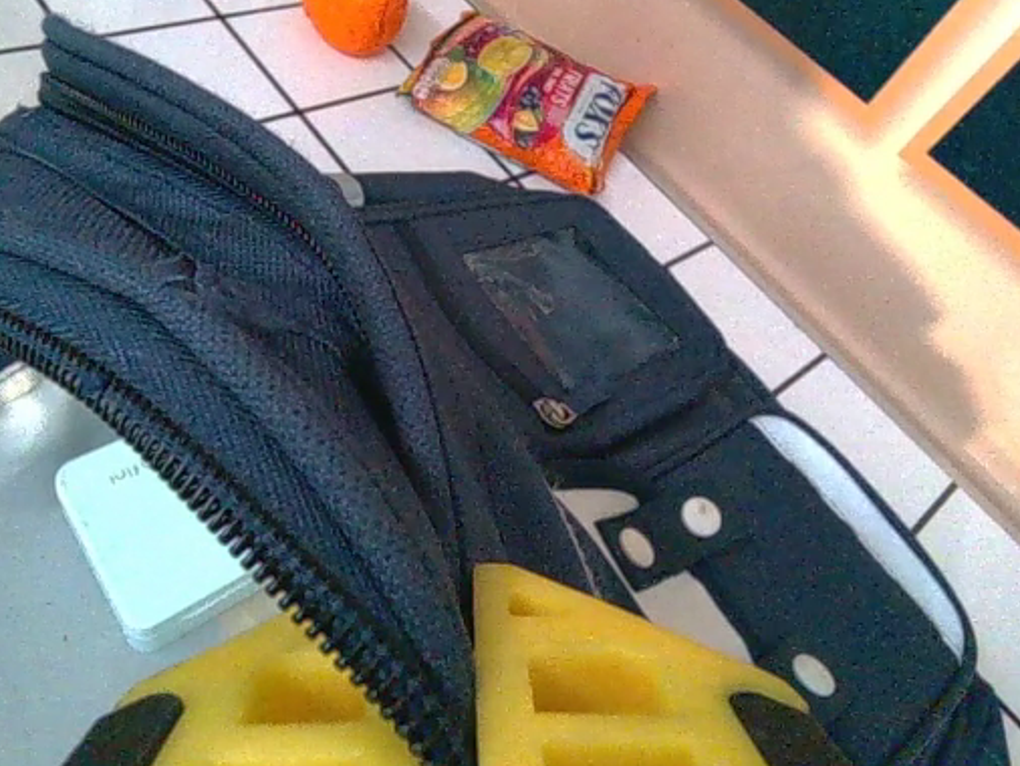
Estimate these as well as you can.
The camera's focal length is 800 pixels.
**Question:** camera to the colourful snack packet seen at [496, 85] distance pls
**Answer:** 508mm

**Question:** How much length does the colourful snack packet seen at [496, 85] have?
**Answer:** 139mm

